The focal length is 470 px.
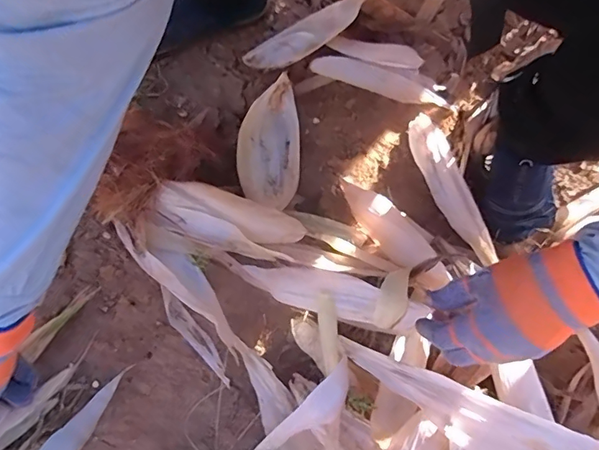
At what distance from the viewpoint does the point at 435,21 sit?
0.675 m

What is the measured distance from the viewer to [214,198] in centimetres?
56.1

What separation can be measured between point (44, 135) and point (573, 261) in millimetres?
370

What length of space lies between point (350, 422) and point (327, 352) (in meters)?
0.086

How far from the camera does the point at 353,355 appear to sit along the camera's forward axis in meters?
0.469

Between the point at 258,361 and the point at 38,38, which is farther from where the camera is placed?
the point at 258,361

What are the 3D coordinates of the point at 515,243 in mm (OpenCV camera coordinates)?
(262, 22, 574)

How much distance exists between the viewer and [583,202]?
567 mm

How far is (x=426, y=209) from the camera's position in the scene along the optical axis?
63.5 cm

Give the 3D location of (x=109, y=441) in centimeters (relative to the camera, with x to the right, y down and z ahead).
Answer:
(-19.0, 21.6, 47.2)

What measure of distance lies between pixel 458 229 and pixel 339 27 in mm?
331

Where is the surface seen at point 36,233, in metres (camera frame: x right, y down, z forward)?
(-0.180, 0.006, 0.324)

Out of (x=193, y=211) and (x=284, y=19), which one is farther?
(x=284, y=19)

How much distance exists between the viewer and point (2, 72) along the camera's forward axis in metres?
0.271

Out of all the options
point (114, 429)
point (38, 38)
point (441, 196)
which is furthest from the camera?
point (441, 196)

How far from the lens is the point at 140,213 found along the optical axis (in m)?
0.546

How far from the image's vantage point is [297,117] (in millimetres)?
641

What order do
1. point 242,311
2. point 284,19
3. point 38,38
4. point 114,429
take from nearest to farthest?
point 38,38 → point 114,429 → point 242,311 → point 284,19

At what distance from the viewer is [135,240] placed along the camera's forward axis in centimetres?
54.4

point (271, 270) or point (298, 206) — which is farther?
point (298, 206)

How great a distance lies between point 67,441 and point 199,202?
0.278 m

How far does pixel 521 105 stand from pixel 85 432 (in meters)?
0.564

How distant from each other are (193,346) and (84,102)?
301mm
